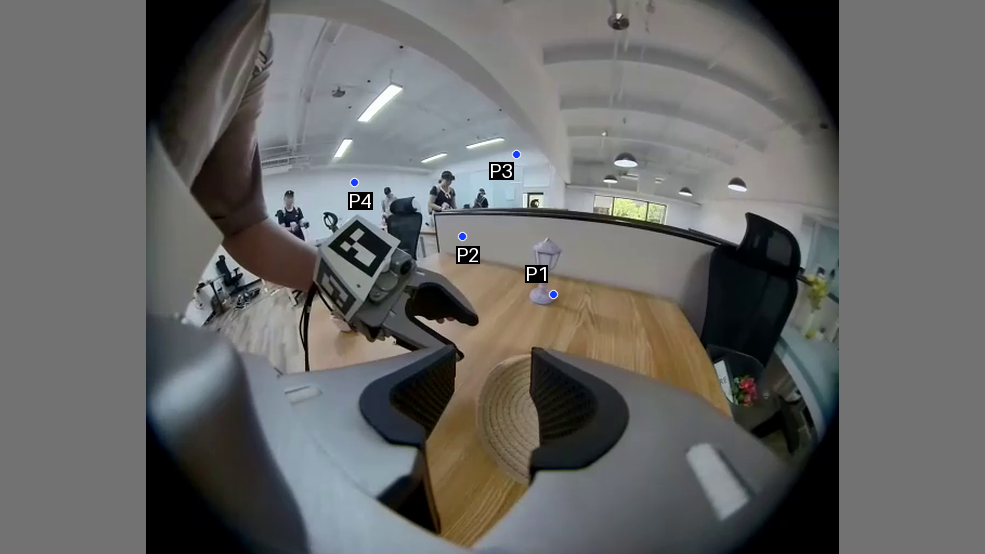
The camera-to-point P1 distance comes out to 53 cm.
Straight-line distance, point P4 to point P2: 619 cm.
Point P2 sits 91 cm from the camera.
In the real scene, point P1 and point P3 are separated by 563 cm, point to point.
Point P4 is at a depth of 417 cm.
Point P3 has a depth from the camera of 458 cm.
